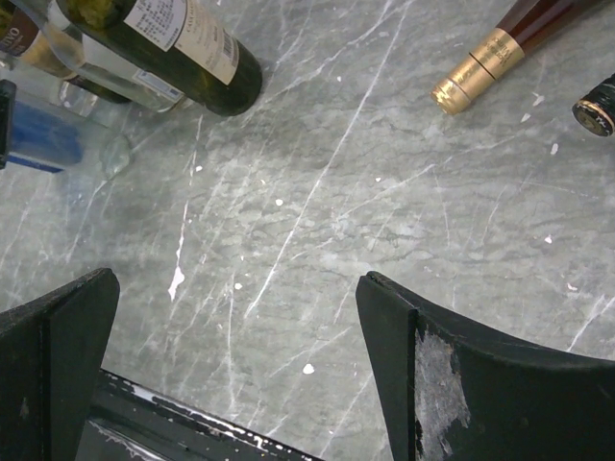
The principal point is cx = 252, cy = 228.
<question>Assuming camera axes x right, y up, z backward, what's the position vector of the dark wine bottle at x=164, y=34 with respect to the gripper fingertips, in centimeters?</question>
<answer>(-6.2, 16.9, -17.2)</answer>
